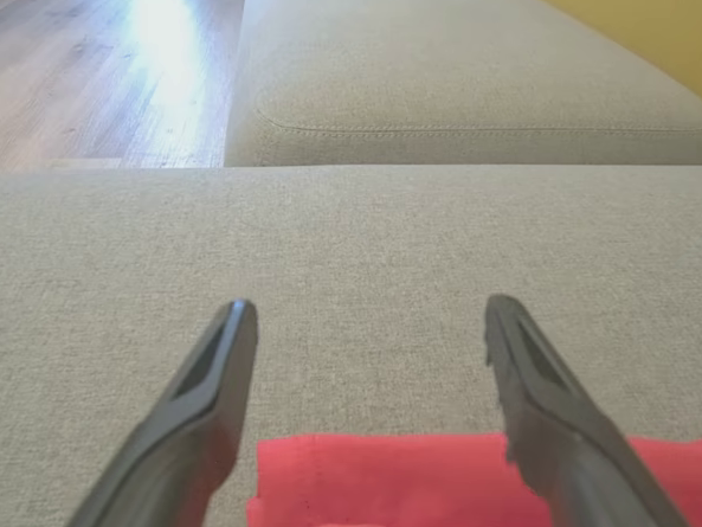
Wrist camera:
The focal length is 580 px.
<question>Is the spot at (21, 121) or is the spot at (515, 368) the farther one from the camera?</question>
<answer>the spot at (21, 121)</answer>
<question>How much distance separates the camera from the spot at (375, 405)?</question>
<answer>22.1 centimeters</answer>
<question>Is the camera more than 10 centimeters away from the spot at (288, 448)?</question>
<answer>yes</answer>
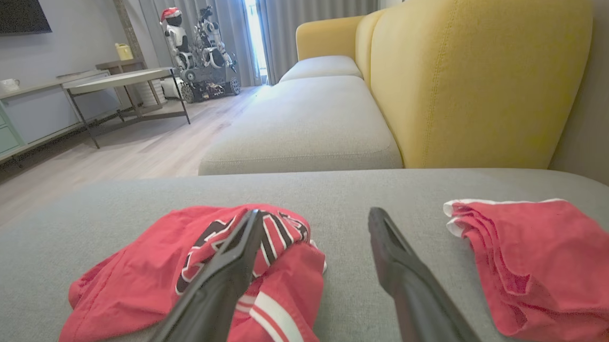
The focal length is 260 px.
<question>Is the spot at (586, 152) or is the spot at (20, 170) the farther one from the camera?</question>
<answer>the spot at (20, 170)</answer>
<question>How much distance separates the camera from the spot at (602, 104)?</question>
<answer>45.1 centimeters</answer>
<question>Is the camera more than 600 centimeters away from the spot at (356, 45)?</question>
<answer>no</answer>
